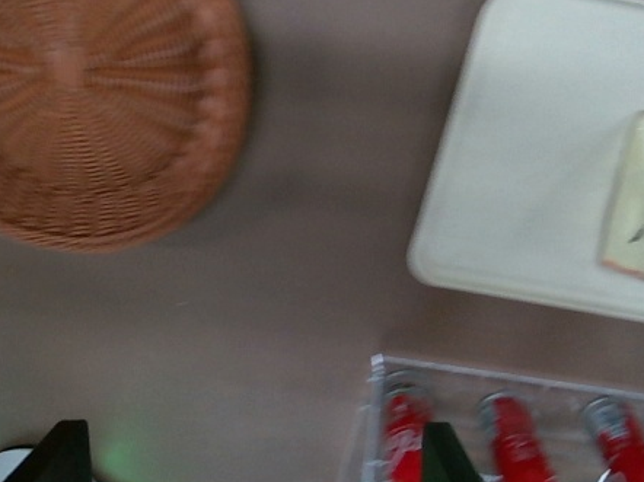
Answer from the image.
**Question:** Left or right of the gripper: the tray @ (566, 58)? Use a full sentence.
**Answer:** The tray @ (566, 58) lies to the gripper's right.

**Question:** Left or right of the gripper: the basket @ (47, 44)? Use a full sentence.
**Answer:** The basket @ (47, 44) lies to the gripper's left.

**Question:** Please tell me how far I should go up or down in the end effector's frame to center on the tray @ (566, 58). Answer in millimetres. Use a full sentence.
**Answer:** In the tool frame, the vertical correction needed to align with the tray @ (566, 58) is 153 mm up.

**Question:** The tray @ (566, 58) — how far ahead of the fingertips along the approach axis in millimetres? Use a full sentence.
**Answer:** The forward distance from the fingertips along the tool axis to the tray @ (566, 58) is 301 mm.

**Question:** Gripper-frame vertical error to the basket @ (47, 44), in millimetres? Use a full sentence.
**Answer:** In the end effector's frame, the vertical correction needed to align with the basket @ (47, 44) is 165 mm up.

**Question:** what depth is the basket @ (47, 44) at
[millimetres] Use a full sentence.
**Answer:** From the lens, the basket @ (47, 44) is about 441 mm away.

